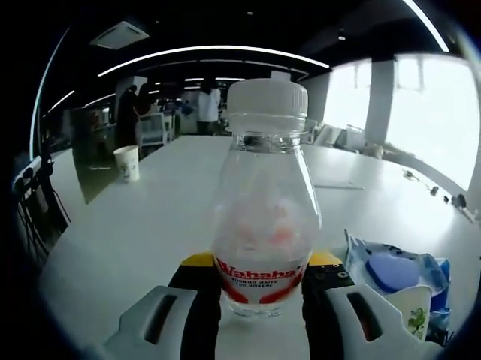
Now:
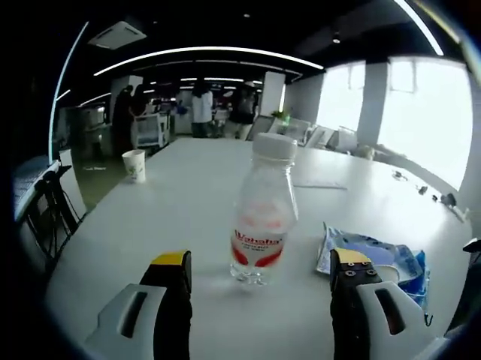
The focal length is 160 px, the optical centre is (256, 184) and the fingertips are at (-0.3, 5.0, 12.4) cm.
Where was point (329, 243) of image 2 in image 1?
[352, 256]
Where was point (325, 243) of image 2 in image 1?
[347, 257]
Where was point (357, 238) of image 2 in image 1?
[380, 248]
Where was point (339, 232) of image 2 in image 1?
[361, 241]
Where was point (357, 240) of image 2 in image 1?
[380, 250]
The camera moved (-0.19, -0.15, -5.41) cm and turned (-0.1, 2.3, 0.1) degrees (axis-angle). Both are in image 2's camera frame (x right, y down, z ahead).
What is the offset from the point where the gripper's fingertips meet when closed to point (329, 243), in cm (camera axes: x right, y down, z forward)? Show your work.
In image 1: (352, 256)
Lens distortion: too large to triangulate
Depth ≈ 24.1 cm
Right of the camera ≈ 12.6 cm
Down from the camera ≈ 10.1 cm
Offset = (right, down, depth) - fingertips = (12.6, 10.1, 24.1) - (-0.3, 5.0, 12.4) = (12.9, 5.1, 11.7) cm
Is that point where the fingertips would close? no
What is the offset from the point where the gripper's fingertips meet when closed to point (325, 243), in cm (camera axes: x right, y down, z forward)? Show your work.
In image 1: (347, 257)
Lens distortion: too large to triangulate
Depth ≈ 23.2 cm
Right of the camera ≈ 11.3 cm
Down from the camera ≈ 9.6 cm
Offset = (right, down, depth) - fingertips = (11.3, 9.6, 23.2) - (-0.3, 5.0, 12.4) = (11.6, 4.6, 10.8) cm
Is that point where the fingertips would close? no
